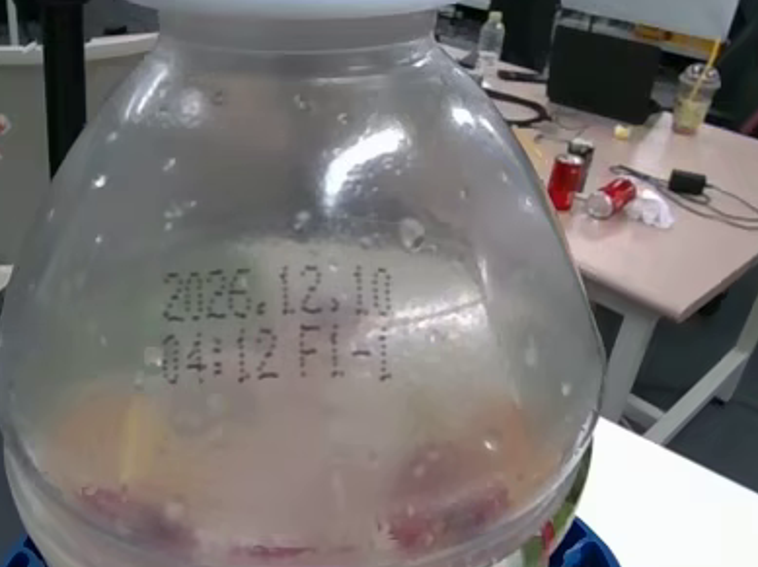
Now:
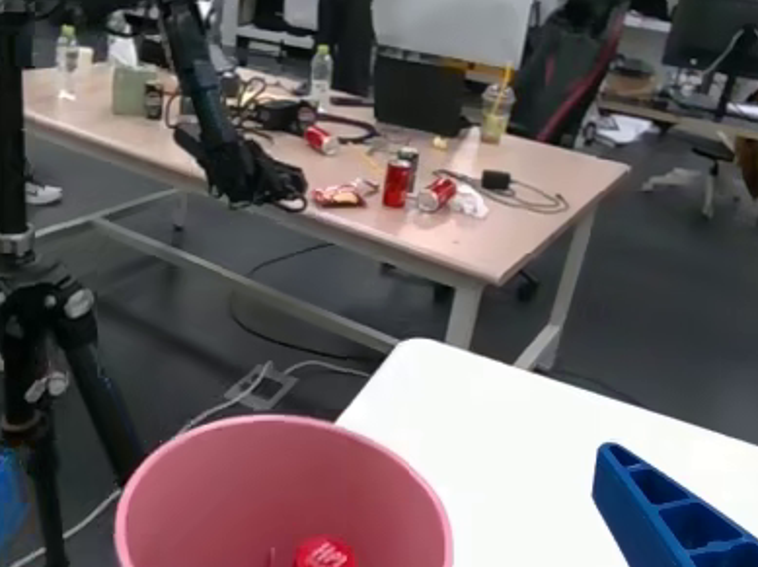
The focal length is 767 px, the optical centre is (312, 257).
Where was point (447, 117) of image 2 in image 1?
[633, 103]
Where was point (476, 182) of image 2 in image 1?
[662, 183]
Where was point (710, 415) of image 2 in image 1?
out of view
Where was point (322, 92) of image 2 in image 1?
[489, 65]
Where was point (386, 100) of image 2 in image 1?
[562, 78]
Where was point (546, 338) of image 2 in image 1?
[729, 365]
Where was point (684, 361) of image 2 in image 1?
out of view
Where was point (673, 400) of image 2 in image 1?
out of view
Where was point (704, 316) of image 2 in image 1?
out of view
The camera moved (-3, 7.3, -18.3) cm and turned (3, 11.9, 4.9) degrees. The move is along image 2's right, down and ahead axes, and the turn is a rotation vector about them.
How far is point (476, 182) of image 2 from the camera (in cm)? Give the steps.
In image 1: (662, 183)
Lens distortion: small
With the camera's turn undone = (662, 183) rotated by (-3, -11.9, -4.9) degrees = (478, 206)
Disparity in y = 206 − 182 = 24 px
Pixels from centre = 206 − 257 = -51 px
Depth = (focal length × move down − pixels from centre × move ahead) ÷ disparity = (767 × 7.3 − (-51) × (-18.3)) ÷ 24 = (5599.1 − 933.3) ÷ 24 = 4665.8 ÷ 24 = 194.4 cm
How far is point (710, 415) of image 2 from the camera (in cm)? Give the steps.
In image 1: out of view, so can't triangulate
Depth ≈ 242.1 cm
